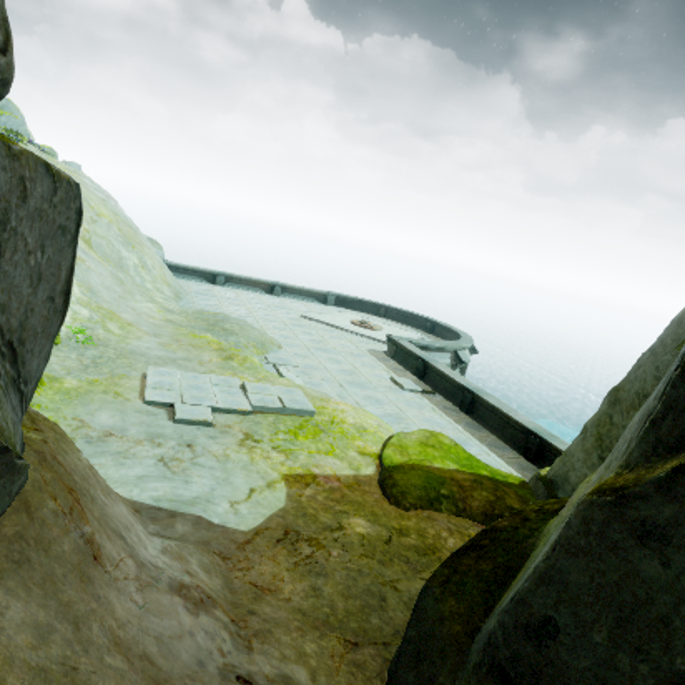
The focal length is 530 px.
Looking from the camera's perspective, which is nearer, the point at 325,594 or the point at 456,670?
the point at 456,670

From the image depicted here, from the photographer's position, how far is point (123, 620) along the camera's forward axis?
3947mm

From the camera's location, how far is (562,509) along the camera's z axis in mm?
5868

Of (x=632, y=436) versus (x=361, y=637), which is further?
(x=361, y=637)

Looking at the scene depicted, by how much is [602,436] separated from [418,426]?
255 inches

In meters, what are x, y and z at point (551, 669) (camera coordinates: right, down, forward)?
(1.56, 2.46, 3.84)

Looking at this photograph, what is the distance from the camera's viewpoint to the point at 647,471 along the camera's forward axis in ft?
12.9

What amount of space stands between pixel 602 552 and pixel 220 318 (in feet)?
66.1

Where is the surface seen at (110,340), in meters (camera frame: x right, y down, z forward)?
(-6.74, -0.03, 15.22)

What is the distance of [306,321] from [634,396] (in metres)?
20.2

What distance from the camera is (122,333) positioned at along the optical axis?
15.9 m

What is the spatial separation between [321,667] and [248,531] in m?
2.67

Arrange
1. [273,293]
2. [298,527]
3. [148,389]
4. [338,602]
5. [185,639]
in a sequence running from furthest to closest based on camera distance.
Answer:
[273,293]
[148,389]
[298,527]
[338,602]
[185,639]

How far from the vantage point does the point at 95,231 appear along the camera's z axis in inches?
937

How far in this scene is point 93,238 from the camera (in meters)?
23.4

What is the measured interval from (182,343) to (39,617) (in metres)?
14.1

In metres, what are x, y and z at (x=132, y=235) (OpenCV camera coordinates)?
(-10.52, -5.23, 26.69)

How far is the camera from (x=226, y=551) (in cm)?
705

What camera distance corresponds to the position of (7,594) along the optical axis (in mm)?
3141

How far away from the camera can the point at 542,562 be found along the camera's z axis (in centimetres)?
410

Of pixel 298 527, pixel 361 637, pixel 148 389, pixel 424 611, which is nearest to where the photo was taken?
pixel 424 611

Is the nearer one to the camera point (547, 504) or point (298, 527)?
point (547, 504)

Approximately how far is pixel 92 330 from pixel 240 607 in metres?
11.6
